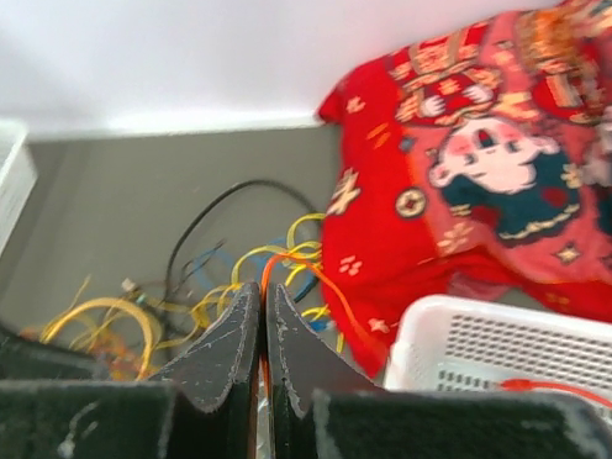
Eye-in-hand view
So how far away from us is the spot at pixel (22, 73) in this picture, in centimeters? 77.0
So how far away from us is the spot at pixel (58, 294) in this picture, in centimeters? 68.3
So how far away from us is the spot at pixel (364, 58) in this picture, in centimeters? 72.9
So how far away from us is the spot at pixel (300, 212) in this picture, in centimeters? 71.4
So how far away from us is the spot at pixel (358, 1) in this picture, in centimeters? 65.1
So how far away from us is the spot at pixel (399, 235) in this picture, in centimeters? 57.1
